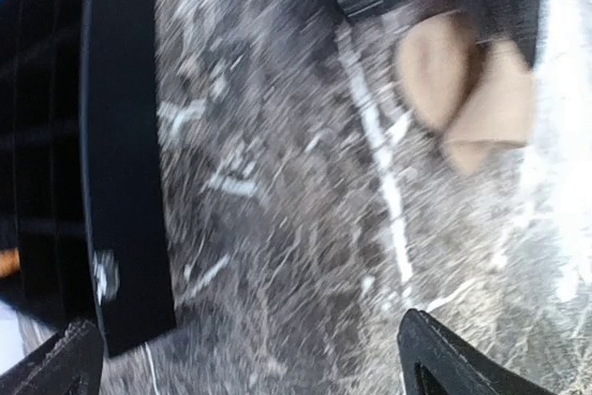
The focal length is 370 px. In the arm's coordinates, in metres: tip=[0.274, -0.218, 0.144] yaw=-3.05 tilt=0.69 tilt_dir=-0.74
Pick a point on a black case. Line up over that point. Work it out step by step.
Black case: at (60, 181)
Going straight down, the gripper lands at: (360, 247)
Error right in the image ≈ -0.234 m
Error up in the image ≈ 0.041 m
Image right, in the arm's axes = (cos(yaw), sin(yaw)) = (cos(-3.05), sin(-3.05)) = (-0.996, -0.091)
Image up, in the arm's axes = (-sin(yaw), cos(yaw)) = (0.091, -0.996)
Move = error right * image right + error up * image up = -0.234 * (-0.996, -0.091) + 0.041 * (0.091, -0.996) = (0.237, -0.020) m
Goal = tip + move = (0.274, -0.218) + (0.237, -0.020) = (0.511, -0.238) m
Length of the move = sqrt(0.237^2 + (-0.020)^2) = 0.238 m
Lined up before moving (within 0.02 m)? 0.238 >= 0.02, so no
